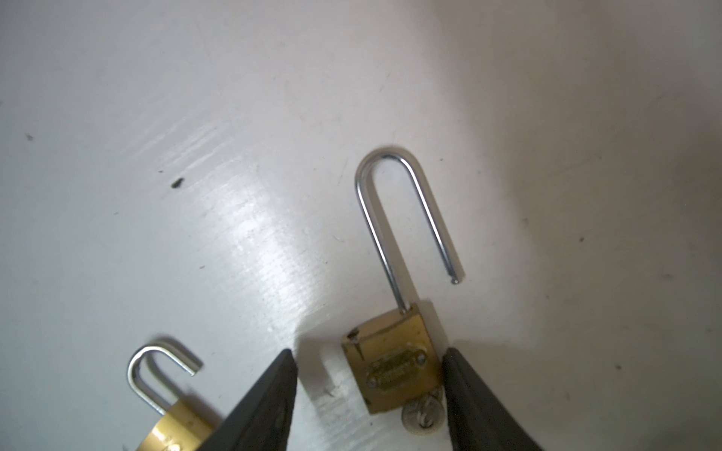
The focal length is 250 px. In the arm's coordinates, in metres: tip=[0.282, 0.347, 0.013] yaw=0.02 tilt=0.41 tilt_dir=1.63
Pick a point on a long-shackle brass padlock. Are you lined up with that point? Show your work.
Long-shackle brass padlock: at (181, 431)
Where the gripper would land: (367, 363)
Gap right in the picture ≈ -0.072 m
Gap up in the picture ≈ -0.026 m
Picture right, in the arm's axes = (cos(yaw), sin(yaw)) = (cos(0.02), sin(0.02)) = (1.000, 0.020)
Picture up, in the arm's axes = (-sin(yaw), cos(yaw)) = (-0.020, 1.000)
Move = gap right × picture right + gap up × picture up = -0.072 × (1.000, 0.020) + (-0.026) × (-0.020, 1.000) = (-0.071, -0.027) m
New position = tip + move = (0.282, 0.347) + (-0.071, -0.027) = (0.211, 0.320) m
Length of the move = √((-0.071)² + (-0.027)²) = 0.076 m
Lined up (within 0.02 m)? 0.076 ≥ 0.02, so no
